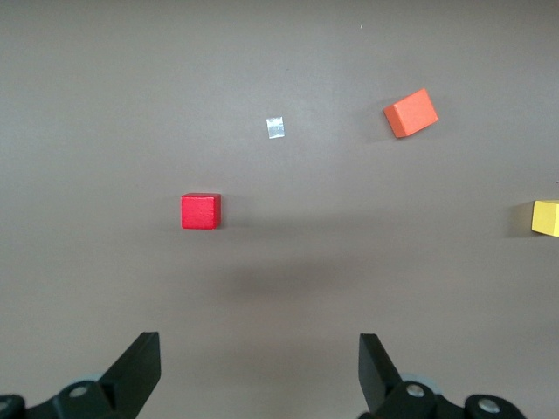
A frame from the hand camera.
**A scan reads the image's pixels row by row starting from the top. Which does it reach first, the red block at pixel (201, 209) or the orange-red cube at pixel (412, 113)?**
The orange-red cube

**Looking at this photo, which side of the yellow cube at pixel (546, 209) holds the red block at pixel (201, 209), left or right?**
Left

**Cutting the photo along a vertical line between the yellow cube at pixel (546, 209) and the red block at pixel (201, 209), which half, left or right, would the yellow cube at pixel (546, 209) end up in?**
Right

